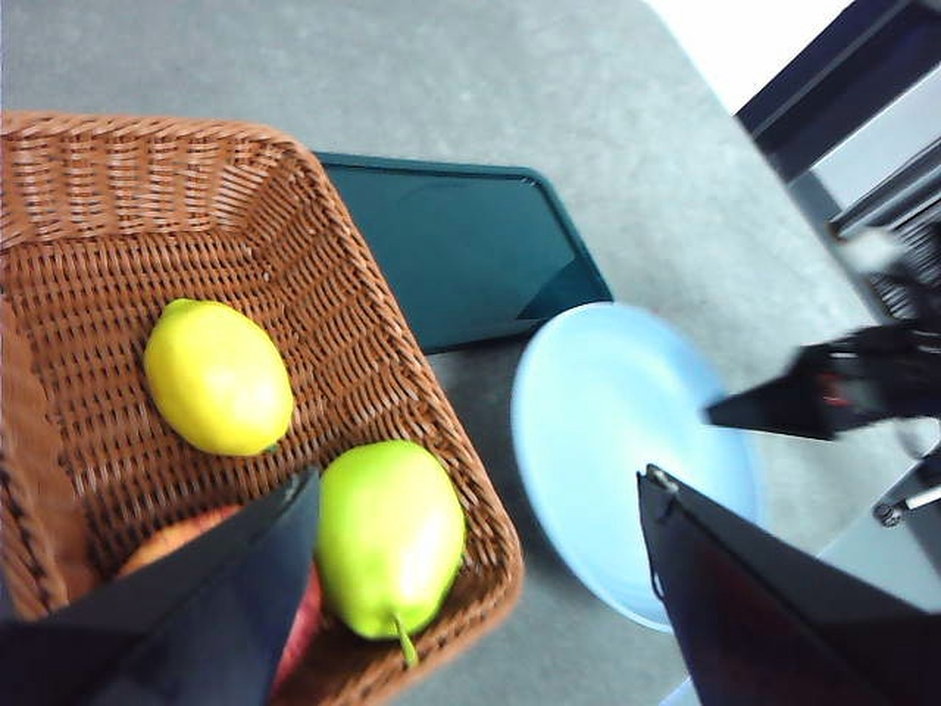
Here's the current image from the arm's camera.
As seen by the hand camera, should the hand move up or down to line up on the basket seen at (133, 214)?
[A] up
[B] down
[A]
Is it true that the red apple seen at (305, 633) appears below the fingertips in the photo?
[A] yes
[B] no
[A]
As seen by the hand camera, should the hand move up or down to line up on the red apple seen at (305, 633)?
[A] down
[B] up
[A]
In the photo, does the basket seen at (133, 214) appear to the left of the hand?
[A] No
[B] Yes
[B]
